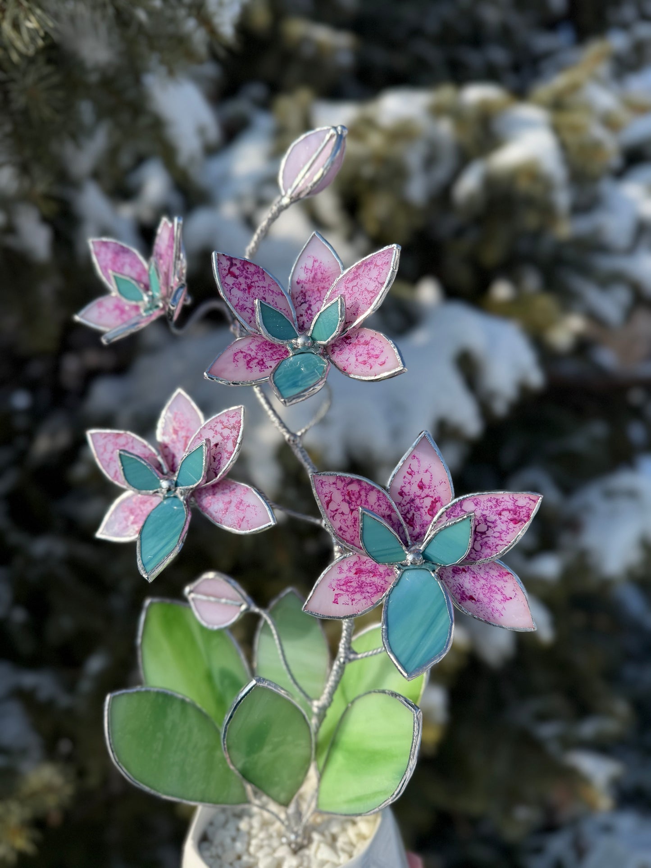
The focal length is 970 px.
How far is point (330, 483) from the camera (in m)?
0.412
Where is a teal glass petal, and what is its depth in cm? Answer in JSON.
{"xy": [416, 621], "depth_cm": 39.3}
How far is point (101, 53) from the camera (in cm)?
62.6
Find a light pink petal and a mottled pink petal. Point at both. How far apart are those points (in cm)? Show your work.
Light pink petal: at (494, 520), depth ≈ 41.0 cm
Mottled pink petal: at (421, 486), depth ≈ 42.2 cm
Gap in the image plane ≈ 3.3 cm
Depth gap = 42.2 − 41.0 = 1.2 cm
Total distance = √(gap in the image plane² + depth gap²) = √(3.3² + 1.2²) = 3.5 cm
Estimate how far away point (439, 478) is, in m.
0.420
